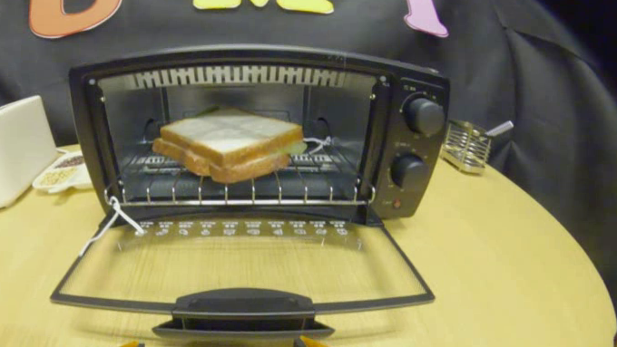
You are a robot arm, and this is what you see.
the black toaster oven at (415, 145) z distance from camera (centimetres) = 26.5
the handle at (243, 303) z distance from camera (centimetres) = 14.2
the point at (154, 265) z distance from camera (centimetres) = 20.6
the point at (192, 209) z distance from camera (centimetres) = 26.0
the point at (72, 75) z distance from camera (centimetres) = 16.8
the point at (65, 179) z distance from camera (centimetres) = 30.5
